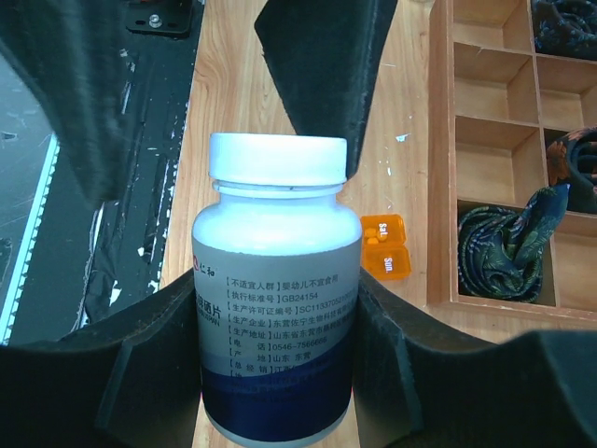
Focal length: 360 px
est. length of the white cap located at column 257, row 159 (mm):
37
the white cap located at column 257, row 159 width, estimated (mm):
12
